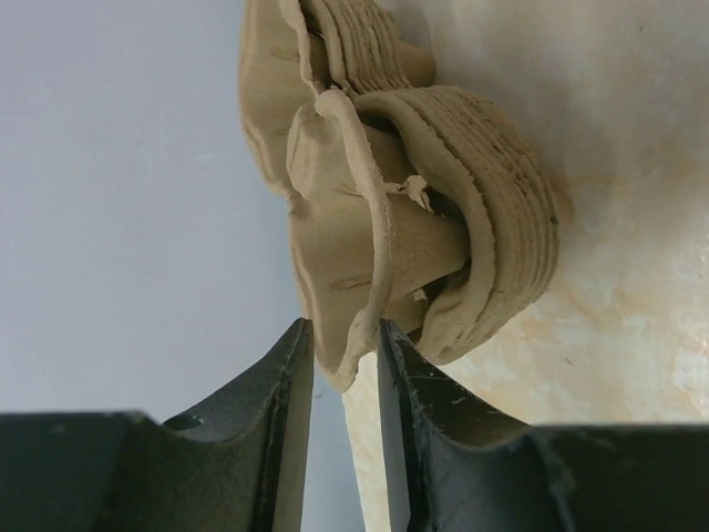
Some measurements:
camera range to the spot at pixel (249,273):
460 mm.
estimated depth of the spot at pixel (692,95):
162 mm.
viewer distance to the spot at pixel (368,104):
181 mm.
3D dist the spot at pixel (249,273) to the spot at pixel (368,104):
306 mm.
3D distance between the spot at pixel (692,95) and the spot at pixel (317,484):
502 mm.
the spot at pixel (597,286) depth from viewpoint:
208 mm.
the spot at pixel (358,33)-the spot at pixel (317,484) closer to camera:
The spot at pixel (358,33).
